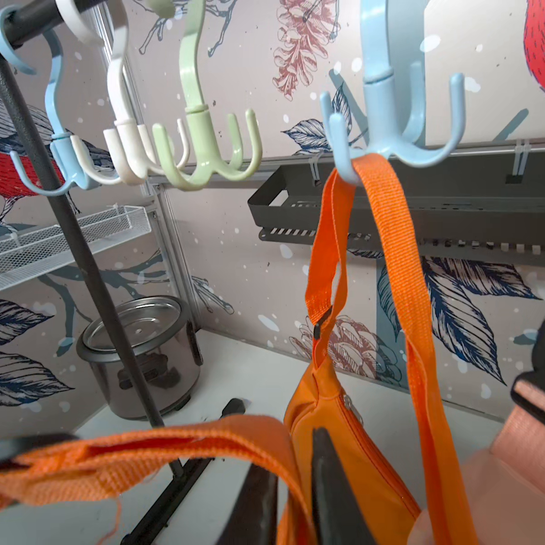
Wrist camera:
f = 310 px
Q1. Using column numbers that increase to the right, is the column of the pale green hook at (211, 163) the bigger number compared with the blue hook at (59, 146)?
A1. Yes.

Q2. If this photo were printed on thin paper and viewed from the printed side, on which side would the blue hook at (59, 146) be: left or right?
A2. Left.

